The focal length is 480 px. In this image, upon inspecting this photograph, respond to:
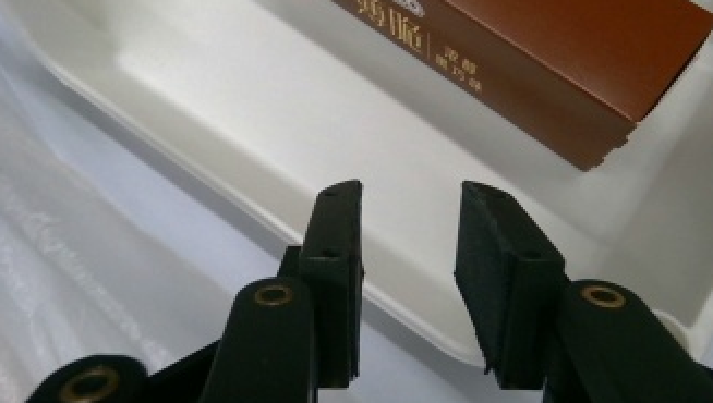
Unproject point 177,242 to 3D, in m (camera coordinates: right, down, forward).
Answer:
(-0.080, 0.019, 0.214)

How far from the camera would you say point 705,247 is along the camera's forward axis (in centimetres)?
12.9

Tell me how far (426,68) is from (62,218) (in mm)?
183

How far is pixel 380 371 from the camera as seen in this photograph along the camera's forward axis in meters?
0.191

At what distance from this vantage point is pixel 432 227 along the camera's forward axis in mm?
201

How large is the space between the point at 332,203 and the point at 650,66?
124 mm

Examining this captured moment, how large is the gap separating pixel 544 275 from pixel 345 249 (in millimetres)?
32

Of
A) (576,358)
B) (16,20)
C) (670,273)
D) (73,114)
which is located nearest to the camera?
(576,358)

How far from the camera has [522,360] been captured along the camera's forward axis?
80 millimetres

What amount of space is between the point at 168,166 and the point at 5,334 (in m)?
0.102

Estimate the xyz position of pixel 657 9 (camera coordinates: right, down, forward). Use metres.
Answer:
(0.102, -0.065, 0.156)

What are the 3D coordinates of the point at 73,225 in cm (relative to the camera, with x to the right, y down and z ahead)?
(-13.1, 1.1, 22.3)

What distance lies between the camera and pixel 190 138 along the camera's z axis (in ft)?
0.724

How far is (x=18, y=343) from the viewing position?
0.211m

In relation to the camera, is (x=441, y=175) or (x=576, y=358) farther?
(x=441, y=175)

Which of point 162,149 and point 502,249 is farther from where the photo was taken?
point 162,149

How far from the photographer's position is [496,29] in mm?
162

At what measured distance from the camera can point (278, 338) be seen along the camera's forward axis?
6.3 cm

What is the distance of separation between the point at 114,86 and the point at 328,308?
0.647 feet

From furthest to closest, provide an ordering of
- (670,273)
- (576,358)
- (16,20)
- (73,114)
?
(73,114) > (16,20) > (670,273) > (576,358)

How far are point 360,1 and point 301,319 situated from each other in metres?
0.179

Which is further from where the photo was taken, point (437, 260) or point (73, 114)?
point (73, 114)

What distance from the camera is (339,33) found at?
0.749 ft
